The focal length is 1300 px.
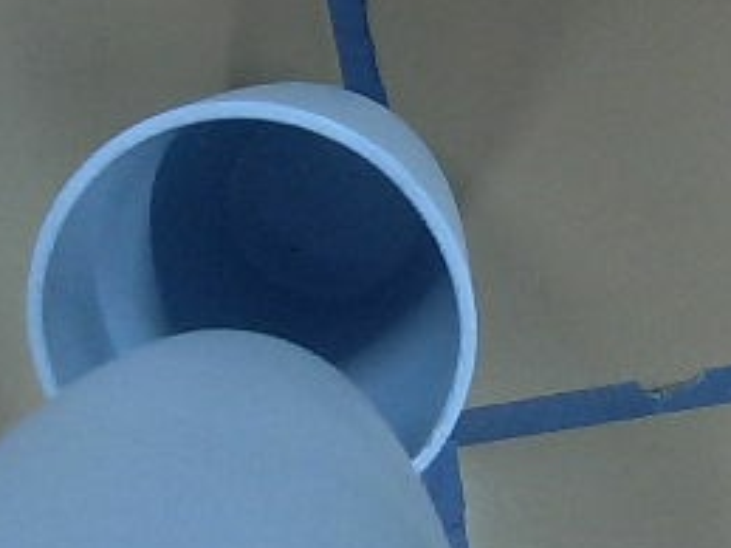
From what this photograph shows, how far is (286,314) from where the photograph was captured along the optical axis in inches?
12.77

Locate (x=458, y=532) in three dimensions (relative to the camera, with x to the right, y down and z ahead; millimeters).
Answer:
(24, 67, 342)

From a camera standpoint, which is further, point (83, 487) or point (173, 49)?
point (173, 49)

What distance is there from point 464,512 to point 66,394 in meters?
0.18

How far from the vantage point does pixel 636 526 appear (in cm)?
33.8

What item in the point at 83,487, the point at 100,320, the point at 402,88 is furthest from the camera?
the point at 402,88

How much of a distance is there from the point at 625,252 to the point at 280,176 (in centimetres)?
8.7

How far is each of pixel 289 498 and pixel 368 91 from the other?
183 millimetres

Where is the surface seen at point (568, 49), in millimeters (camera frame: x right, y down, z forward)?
(48, -53, 308)

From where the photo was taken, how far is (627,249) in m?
0.32

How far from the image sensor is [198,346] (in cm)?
18.7

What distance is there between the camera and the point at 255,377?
6.90 inches

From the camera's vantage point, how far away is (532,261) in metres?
0.32

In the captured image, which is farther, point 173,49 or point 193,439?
point 173,49

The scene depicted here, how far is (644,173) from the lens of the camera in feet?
1.03

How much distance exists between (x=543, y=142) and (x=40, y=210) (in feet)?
0.42

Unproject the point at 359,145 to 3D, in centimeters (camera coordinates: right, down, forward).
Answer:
(-0.1, -2.2, 22.8)

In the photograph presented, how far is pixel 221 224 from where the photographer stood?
32.0 cm

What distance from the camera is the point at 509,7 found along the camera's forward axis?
30.6 centimetres

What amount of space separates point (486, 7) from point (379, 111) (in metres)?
0.04

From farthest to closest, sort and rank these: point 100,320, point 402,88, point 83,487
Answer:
1. point 402,88
2. point 100,320
3. point 83,487

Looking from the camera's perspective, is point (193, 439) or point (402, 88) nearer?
point (193, 439)

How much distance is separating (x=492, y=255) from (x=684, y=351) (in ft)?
0.18
